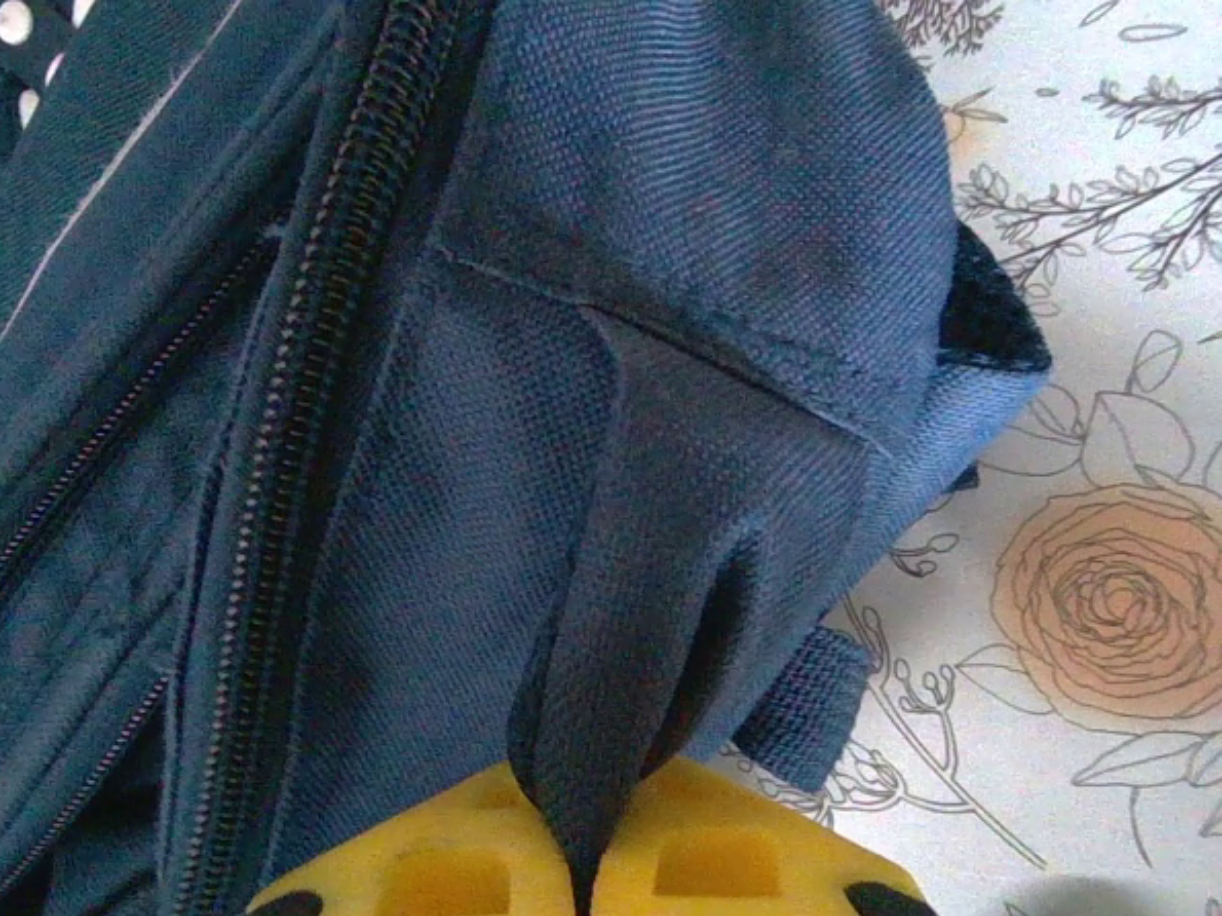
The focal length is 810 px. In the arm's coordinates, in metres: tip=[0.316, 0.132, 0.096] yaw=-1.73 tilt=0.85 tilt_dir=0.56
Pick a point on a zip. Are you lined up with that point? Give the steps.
Zip: at (374, 153)
Where the gripper would land if lowered vertically: (744, 747)
Gap right in the picture ≈ -0.002 m
Gap up in the picture ≈ 0.068 m
Picture right, in the arm's axes = (cos(yaw), sin(yaw)) = (cos(-1.73), sin(-1.73)) = (-0.159, -0.987)
Picture up, in the arm's axes = (-sin(yaw), cos(yaw)) = (0.987, -0.159)
Move = gap right × picture right + gap up × picture up = -0.002 × (-0.159, -0.987) + 0.068 × (0.987, -0.159) = (0.067, -0.009) m
Goal = tip + move = (0.316, 0.132) + (0.067, -0.009) = (0.383, 0.123) m
Distance to move = √(0.067² + (-0.009)²) = 0.068 m
Lined up (within 0.02 m)? 0.068 ≥ 0.02, so no
